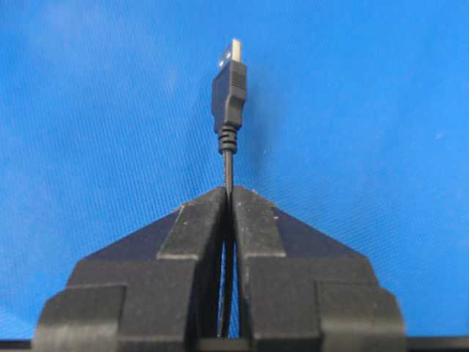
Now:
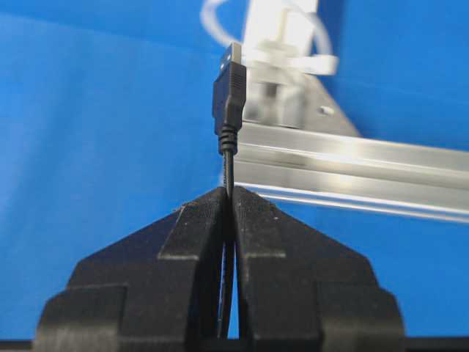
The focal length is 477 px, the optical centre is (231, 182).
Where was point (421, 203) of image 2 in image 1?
out of view
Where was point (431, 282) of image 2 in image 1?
out of view
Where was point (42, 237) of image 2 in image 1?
out of view
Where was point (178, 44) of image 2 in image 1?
out of view
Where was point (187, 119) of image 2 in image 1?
out of view
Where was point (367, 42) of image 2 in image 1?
out of view
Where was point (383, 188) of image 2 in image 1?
out of view
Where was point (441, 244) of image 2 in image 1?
out of view
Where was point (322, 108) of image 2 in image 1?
out of view
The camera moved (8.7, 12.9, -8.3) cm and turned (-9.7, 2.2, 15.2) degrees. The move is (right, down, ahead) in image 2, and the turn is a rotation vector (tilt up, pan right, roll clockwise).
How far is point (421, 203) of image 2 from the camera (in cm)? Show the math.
Same point in image 1: out of view, so can't triangulate
Depth ~ 21.4 cm
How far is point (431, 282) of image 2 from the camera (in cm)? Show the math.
Same point in image 1: out of view, so can't triangulate
Depth ~ 23.3 cm
